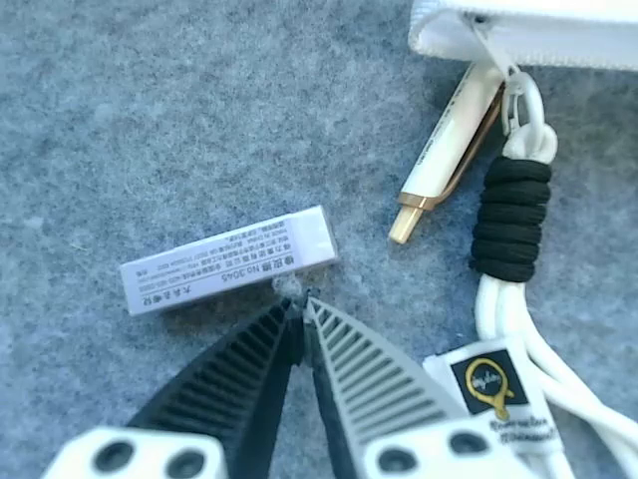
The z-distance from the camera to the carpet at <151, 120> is 14.4 centimetres.
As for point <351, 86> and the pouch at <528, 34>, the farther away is point <351, 86>.
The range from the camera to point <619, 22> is 9.6 centimetres.
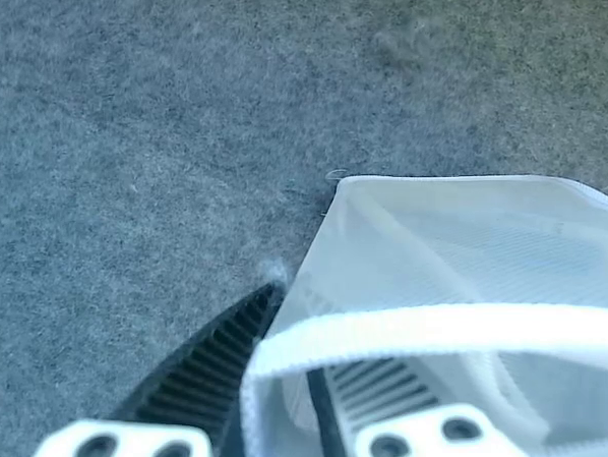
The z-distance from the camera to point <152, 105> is 28.4 centimetres.
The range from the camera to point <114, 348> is 26.3 centimetres.
